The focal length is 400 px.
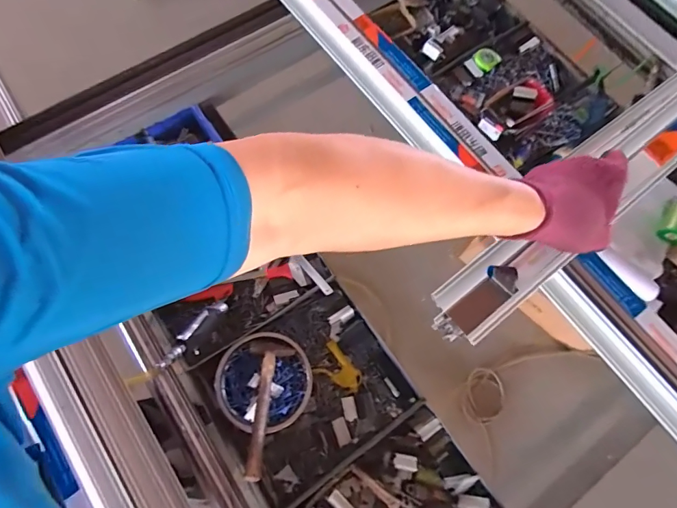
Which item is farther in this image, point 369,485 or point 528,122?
point 528,122

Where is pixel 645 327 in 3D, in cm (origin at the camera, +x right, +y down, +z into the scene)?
(34.9, 8.3, 47.5)

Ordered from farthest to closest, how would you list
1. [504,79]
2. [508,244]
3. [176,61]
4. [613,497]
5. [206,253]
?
[504,79], [613,497], [176,61], [508,244], [206,253]

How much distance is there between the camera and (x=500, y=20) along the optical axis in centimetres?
125.5

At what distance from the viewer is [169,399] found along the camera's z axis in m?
0.733

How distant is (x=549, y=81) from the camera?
3.964 feet

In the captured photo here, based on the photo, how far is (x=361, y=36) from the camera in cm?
57.2

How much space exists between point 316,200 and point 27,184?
0.513 feet

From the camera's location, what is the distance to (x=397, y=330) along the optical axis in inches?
59.79

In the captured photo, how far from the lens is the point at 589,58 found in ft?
4.686

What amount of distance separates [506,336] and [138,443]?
4.265 feet

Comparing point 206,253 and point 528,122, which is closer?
point 206,253

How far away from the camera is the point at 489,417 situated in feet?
4.609

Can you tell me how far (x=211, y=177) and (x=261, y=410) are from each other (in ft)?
2.201

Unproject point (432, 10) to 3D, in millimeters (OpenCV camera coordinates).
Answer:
(293, -766, 1255)

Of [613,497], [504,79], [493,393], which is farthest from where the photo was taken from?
[493,393]

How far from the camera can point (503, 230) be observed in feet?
1.170

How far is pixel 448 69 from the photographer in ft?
3.905

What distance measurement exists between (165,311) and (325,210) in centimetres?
81.0

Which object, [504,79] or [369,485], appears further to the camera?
[504,79]

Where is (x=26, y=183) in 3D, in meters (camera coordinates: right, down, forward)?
(-0.143, -0.032, 0.178)

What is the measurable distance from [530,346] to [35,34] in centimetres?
194.2

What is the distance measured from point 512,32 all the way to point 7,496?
150.2cm
